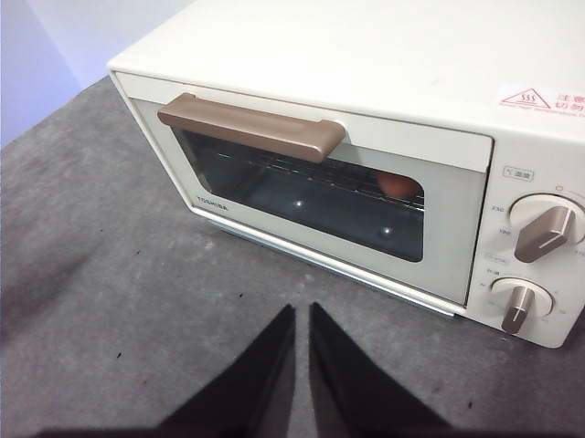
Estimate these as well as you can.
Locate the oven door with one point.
(311,196)
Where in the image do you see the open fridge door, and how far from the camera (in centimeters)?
Not found
